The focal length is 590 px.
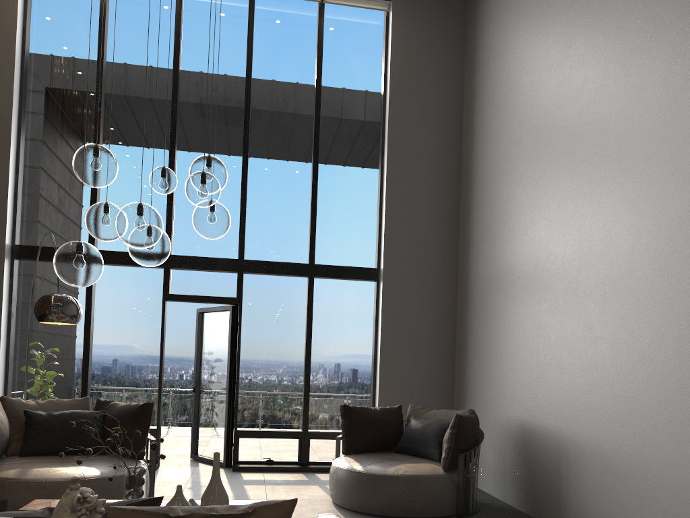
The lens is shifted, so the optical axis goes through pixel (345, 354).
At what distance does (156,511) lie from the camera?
1.73 metres

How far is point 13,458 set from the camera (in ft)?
15.7

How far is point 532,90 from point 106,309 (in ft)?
16.9

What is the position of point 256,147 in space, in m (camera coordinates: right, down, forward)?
(-1.09, -2.55, 7.26)

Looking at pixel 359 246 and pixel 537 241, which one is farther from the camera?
pixel 359 246

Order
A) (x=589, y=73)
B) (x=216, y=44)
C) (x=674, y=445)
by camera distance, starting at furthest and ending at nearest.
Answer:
(x=216, y=44)
(x=589, y=73)
(x=674, y=445)

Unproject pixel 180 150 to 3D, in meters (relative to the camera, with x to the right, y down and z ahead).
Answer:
(-1.99, -2.46, 7.12)

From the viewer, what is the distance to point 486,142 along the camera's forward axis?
6.62 meters

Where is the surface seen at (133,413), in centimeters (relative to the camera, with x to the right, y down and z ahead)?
(-185, 51, 516)

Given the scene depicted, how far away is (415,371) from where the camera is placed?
23.8 ft

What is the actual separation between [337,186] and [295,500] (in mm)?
6194

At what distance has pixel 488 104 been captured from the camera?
658 cm

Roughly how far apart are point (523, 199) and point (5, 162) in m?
5.59

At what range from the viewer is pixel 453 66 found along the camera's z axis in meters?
7.41

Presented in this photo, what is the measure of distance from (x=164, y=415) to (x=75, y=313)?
295 inches

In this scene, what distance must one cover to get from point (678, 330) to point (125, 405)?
4370mm

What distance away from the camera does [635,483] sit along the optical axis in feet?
12.6

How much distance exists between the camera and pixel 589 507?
4.35m

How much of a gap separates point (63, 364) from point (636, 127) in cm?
620

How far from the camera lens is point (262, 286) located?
23.8 ft

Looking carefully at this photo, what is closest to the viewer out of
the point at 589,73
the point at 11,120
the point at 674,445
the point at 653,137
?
the point at 674,445

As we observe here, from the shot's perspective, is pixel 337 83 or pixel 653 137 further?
pixel 337 83

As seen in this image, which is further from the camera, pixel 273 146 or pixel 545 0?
pixel 273 146
